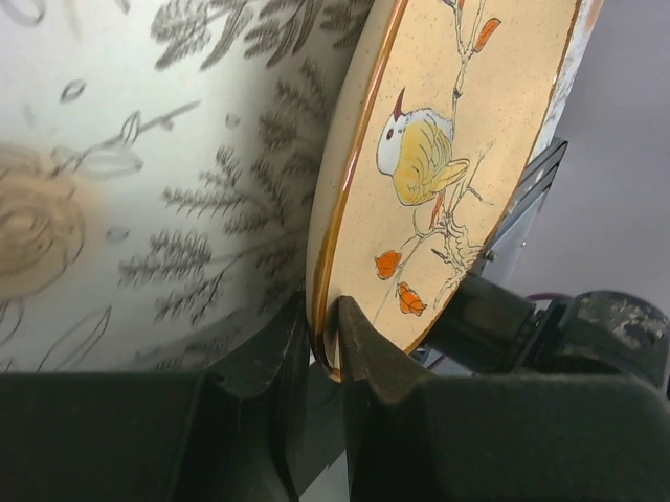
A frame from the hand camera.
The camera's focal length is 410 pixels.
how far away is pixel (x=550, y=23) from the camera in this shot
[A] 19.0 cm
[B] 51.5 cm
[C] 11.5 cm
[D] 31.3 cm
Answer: A
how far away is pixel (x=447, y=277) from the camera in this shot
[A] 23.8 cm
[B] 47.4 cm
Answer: A
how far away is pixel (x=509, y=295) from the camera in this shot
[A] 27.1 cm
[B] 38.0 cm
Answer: A
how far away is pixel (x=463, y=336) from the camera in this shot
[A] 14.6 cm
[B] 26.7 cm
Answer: B
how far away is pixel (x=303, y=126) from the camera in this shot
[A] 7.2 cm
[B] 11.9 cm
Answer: B
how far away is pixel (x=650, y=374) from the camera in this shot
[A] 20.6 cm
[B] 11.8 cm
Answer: A
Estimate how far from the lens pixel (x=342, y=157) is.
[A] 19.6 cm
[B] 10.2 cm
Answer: B
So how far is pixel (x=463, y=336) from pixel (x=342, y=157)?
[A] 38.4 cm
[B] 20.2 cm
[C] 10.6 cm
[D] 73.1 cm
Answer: B
